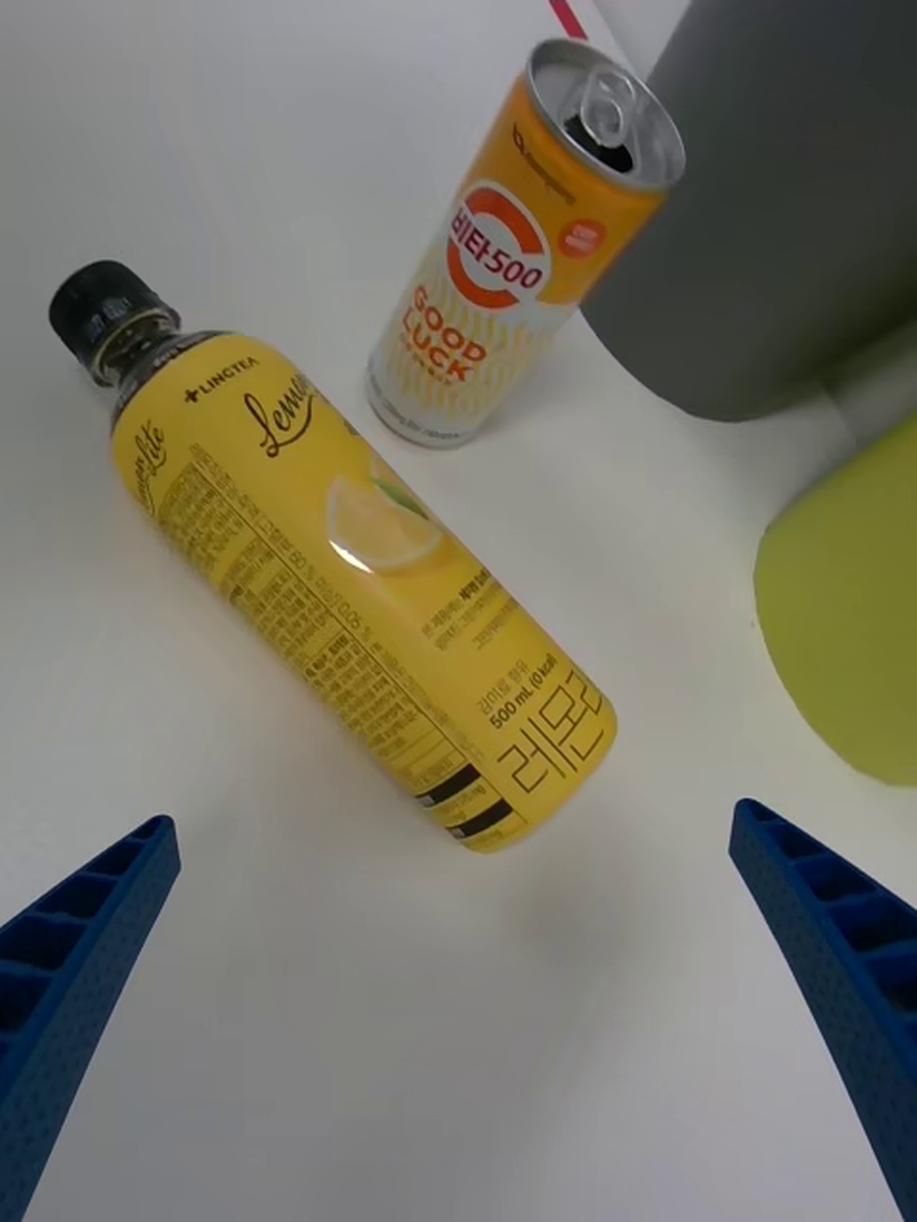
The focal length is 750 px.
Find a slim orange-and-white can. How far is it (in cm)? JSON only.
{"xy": [518, 252], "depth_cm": 21.7}
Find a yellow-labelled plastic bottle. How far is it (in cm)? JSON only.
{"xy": [344, 575], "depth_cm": 20.0}
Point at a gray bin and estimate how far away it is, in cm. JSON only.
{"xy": [784, 212], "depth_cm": 29.1}
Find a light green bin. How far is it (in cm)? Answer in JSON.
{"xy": [849, 611], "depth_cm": 31.0}
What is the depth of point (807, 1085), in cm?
27.4
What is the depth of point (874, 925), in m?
0.112
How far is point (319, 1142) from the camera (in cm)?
20.2
